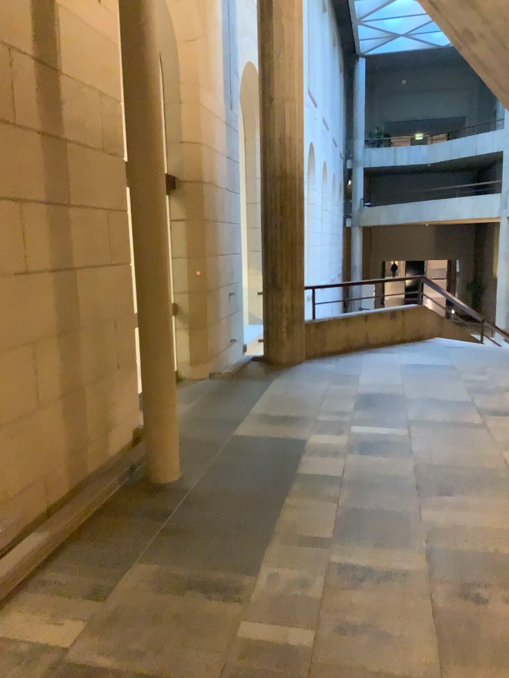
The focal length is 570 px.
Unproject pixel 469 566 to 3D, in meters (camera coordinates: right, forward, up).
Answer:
(0.99, 2.60, -1.08)

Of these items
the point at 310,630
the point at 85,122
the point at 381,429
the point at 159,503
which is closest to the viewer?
the point at 310,630

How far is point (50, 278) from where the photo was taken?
324 cm

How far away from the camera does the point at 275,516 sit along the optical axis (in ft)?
10.2

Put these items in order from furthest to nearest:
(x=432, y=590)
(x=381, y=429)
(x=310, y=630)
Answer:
(x=381, y=429)
(x=432, y=590)
(x=310, y=630)

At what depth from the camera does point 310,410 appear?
4977 mm

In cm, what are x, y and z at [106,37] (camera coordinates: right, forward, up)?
(-99, 381, 198)

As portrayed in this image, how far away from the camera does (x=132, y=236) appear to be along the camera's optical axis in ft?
11.2

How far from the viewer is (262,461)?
3.90 m

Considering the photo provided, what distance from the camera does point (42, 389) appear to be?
320 cm

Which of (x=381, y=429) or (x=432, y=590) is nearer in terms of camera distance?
(x=432, y=590)

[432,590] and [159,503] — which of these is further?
[159,503]

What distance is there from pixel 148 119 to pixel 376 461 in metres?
2.61

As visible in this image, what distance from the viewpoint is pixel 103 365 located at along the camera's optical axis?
394 cm

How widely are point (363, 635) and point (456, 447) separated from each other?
2169 millimetres

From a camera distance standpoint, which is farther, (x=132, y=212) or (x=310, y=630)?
(x=132, y=212)

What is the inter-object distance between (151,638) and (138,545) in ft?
2.29

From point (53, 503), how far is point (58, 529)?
47 cm

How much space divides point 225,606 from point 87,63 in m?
3.32

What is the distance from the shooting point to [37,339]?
3.14 m

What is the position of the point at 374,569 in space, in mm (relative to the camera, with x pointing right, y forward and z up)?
(550, 2584, -1087)

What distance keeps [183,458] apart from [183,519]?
0.87 m

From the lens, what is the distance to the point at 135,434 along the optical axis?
4309mm
